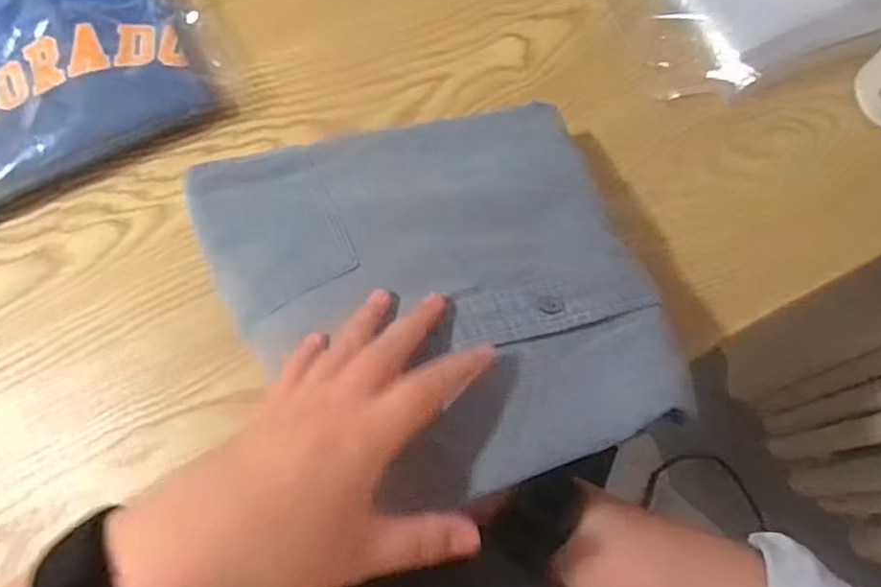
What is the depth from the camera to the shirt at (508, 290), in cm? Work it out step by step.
Opposite edges: (240, 335), (601, 197)
Real size across the line of sight ≈ 20.6 cm
Size in the image = sqrt((601 - 240)^2 + (335 - 197)^2) = 386 px
Focal length ≈ 600 px
Distance from the camera = focal length * real size / size in the image = 600 * 20.6 / 386 = 32.0 cm
